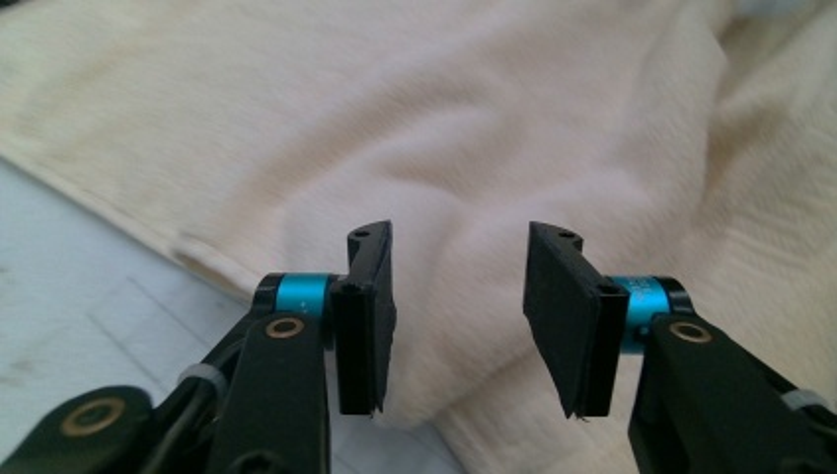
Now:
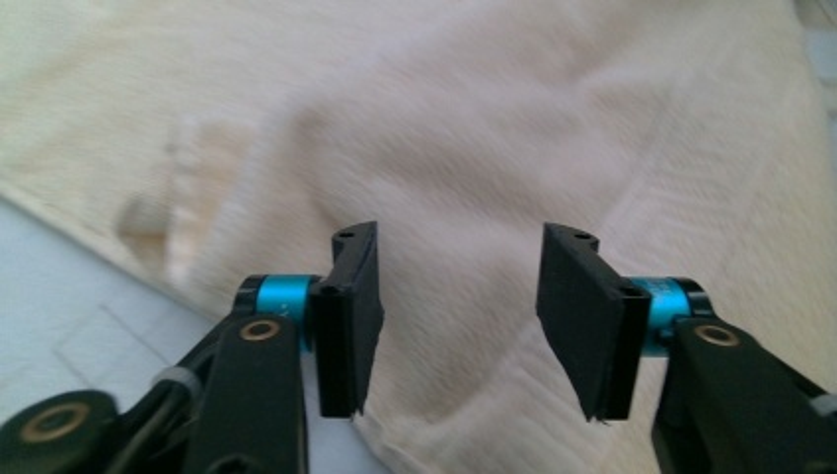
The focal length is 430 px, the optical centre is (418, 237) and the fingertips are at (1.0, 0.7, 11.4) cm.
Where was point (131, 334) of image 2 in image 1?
[155, 303]
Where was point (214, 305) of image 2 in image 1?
[230, 281]
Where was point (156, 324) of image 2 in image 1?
[178, 295]
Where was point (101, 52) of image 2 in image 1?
[132, 57]
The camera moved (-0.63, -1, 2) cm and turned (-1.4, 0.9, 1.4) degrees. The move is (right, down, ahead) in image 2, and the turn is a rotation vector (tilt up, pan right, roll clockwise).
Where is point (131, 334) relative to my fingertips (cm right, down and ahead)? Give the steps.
Same point in image 1: (155, 303)
Lens distortion: small
Without the rotation = (155, 303) rotated by (1.4, -0.9, -1.4) degrees = (148, 299)
Parallax in y = 299 - 334 = -35 px
Pixels from centre = 299 - 237 = 62 px
Depth = (focal length · move down - pixels from centre · move ahead) / parallax = (430 · (-1) - 62 · 2) / (-35) = (-430 - 124) / (-35) = -554 / (-35) = 15.8 cm
Right of the camera ≈ -10.7 cm
Down from the camera ≈ 3.6 cm
Offset = (right, down, depth) - fingertips = (-10.7, 3.6, 15.8) - (1.0, 0.7, 11.4) = (-11.7, 2.9, 4.4) cm
Between the fingers? no
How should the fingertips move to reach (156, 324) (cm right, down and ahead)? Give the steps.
Same point in image 1: (178, 295)
Lens distortion: small
Without the rotation = (178, 295) rotated by (1.4, -0.9, -1.4) degrees = (171, 291)
Parallax in y = 291 - 324 = -33 px
Pixels from centre = 291 - 237 = 54 px
Depth = (focal length · move down - pixels from centre · move ahead) / parallax = (430 · (-1) - 54 · 2) / (-33) = (-430 - 108) / (-33) = -538 / (-33) = 16.3 cm
Right of the camera = (x - centre x) · depth / focal length = (156 - 418) · 16.3 / 430 = -9.9 cm
Down from the camera = (y - centre y) · depth / focal length = (324 - 237) · 16.3 / 430 = 3.3 cm
Offset = (right, down, depth) - fingertips = (-9.9, 3.3, 16.3) - (1.0, 0.7, 11.4) = (-10.9, 2.6, 4.9) cm
Between the fingers? no
